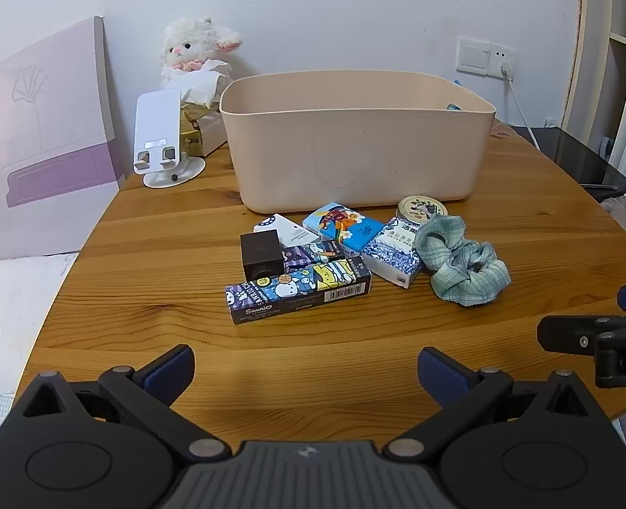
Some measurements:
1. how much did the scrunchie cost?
i can't tell what it cost from a photo.
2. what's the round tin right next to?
it's next to the checked scrunchie, just in front of the big storage bin.
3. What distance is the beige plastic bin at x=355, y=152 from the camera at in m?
0.31 m
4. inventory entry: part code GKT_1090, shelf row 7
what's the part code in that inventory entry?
the part code is GKT_1090.
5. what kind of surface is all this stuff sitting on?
a wooden tabletop
